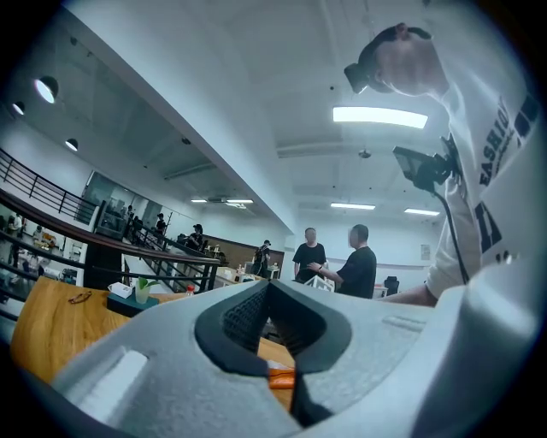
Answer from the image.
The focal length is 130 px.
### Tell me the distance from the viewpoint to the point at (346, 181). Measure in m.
roughly 3.266 m

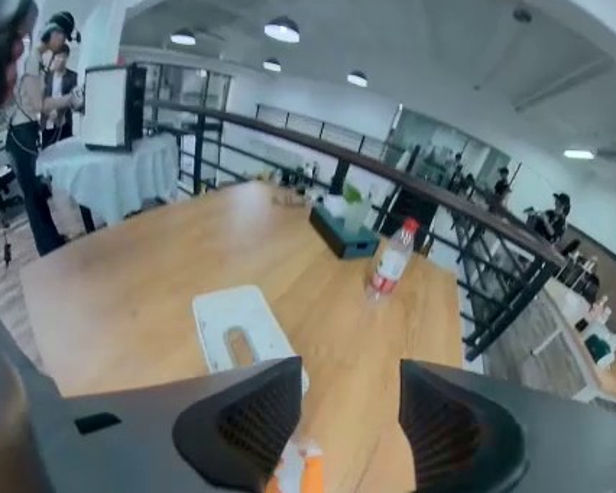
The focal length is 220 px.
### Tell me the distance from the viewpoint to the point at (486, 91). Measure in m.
roughly 3.740 m

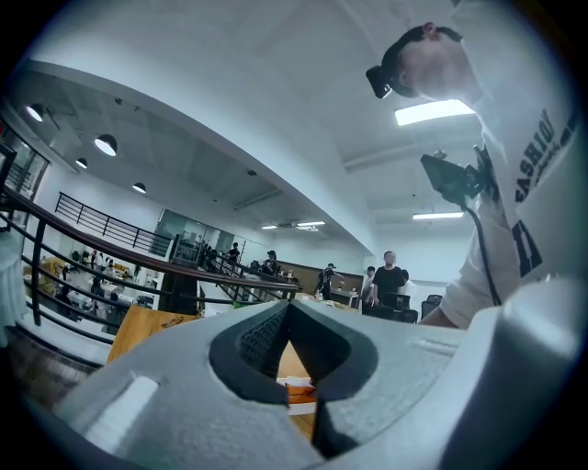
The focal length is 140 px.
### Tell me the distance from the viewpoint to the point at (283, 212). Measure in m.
roughly 5.962 m

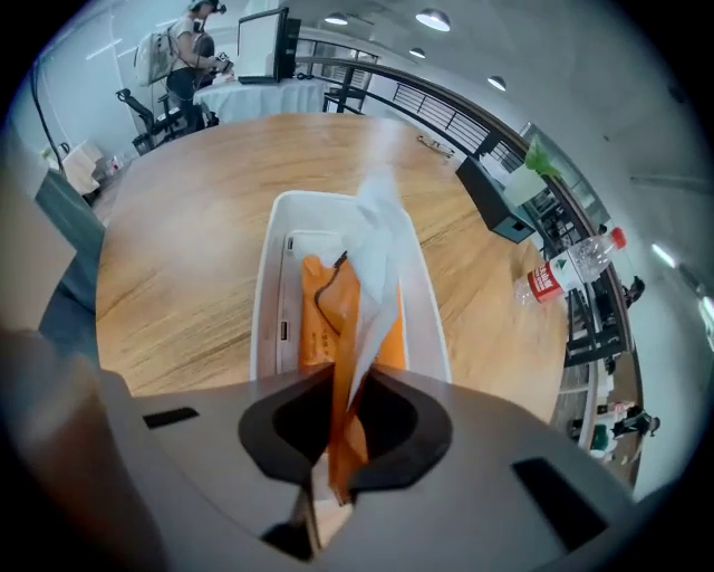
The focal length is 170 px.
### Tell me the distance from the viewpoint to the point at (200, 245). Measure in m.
roughly 0.153 m

